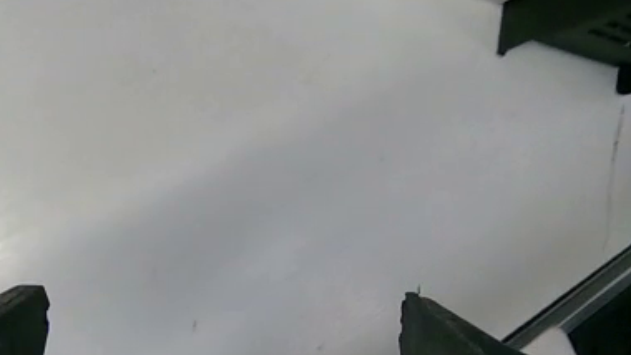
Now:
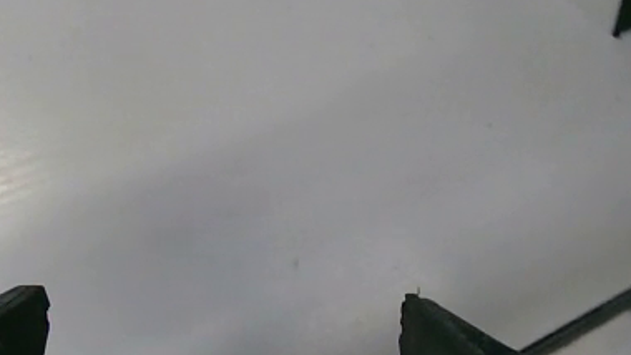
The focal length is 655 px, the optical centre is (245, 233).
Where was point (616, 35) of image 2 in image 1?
[502, 53]
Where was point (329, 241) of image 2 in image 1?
[229, 297]
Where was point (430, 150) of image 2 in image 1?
[324, 191]
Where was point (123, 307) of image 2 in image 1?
out of view
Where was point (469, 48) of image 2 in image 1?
[351, 86]
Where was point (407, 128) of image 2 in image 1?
[297, 173]
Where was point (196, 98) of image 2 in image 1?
[71, 171]
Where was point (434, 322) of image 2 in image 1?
on the gripper
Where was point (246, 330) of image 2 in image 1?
out of view
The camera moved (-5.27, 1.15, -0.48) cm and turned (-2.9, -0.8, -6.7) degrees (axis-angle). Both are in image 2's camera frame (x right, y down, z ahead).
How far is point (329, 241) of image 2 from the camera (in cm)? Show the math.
Match in image 1: (229, 297)
Lens distortion: small
Without the rotation = (229, 297) rotated by (2.9, 0.8, 6.7) degrees = (233, 262)
Disparity in x = 233 - 329 = -96 px
Pixels from centre = 233 - 245 = -12 px
Depth = (focal length × move right - pixels from centre × move ahead) / disparity = (655 × (-5.27) - (-12) × (-0.48)) / (-96) = (-3451.85 - 5.76) / (-96) = -3457.61 / (-96) = 36.0 cm
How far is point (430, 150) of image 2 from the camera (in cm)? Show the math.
Match in image 1: (324, 191)
Lens distortion: small
Without the rotation = (324, 191) rotated by (2.9, 0.8, 6.7) degrees = (340, 168)
Disparity in x = 340 - 430 = -90 px
Pixels from centre = 340 - 245 = 95 px
Depth = (focal length × move right - pixels from centre × move ahead) / disparity = (655 × (-5.27) - 95 × (-0.48)) / (-90) = (-3451.85 - (-45.6)) / (-90) = -3406.25 / (-90) = 37.8 cm
